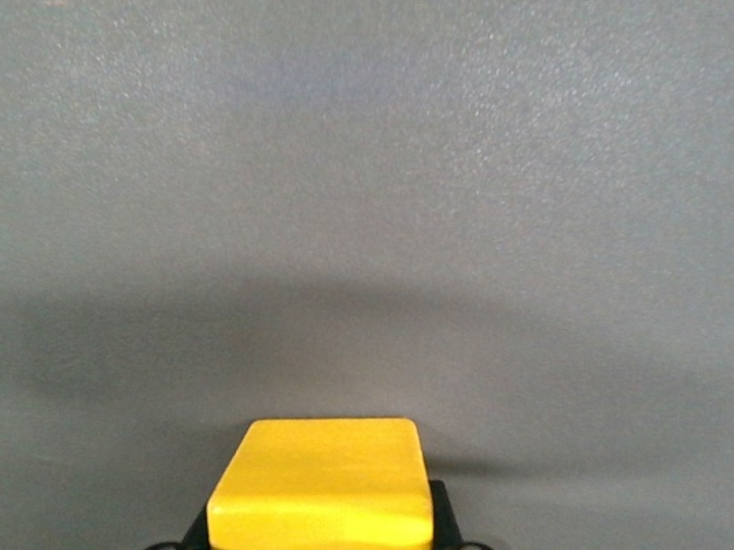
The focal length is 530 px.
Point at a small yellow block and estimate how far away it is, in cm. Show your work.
Position in the image: (321, 513)
Opposite edges: (210, 536), (431, 536)
Size in pixels = 431 - 210 = 221 px
Physical size: about 4.9 cm
Distance from the camera = focal length * physical size / size in pixels = 530 * 4.9 / 221 = 11.8 cm
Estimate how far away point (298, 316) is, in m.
0.16
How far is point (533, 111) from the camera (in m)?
0.15
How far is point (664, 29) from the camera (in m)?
0.14
